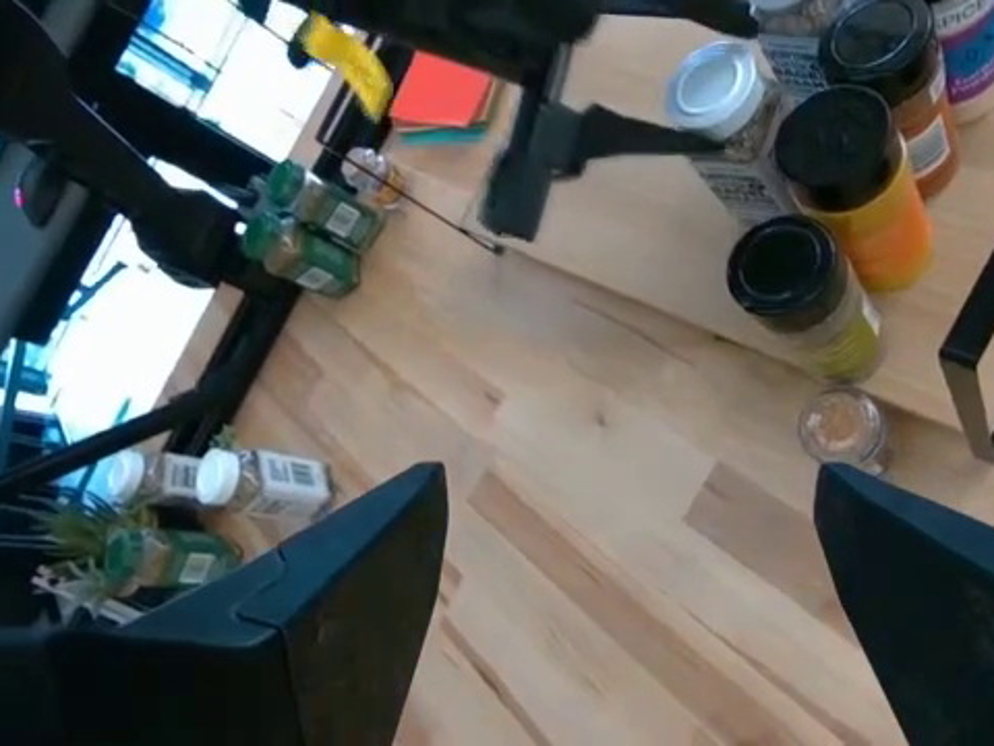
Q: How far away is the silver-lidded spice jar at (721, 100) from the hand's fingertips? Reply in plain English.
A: approx 24.3cm
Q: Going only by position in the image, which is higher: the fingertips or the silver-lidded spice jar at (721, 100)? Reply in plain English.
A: In the image, the silver-lidded spice jar at (721, 100) appears higher than the fingertips.
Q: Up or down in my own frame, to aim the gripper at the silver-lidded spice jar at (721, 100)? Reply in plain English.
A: You'd move up.
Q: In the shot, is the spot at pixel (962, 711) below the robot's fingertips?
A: Yes.
